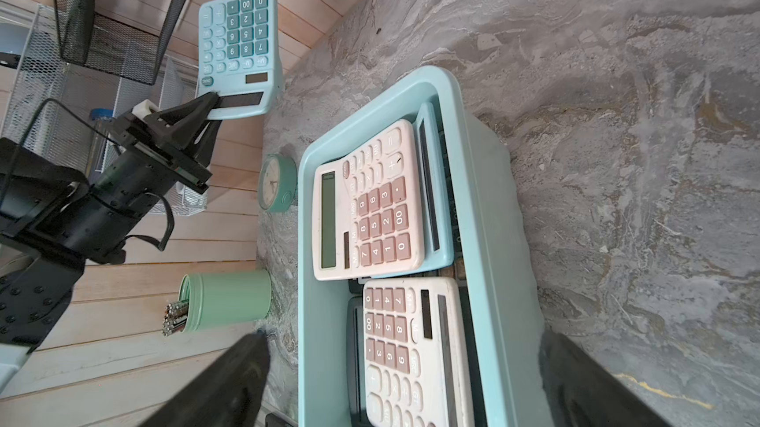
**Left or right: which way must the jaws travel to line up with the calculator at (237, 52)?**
left

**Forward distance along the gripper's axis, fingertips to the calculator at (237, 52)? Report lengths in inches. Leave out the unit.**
12.6

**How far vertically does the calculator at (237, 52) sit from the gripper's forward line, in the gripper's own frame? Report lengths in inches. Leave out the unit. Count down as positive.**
-2.2

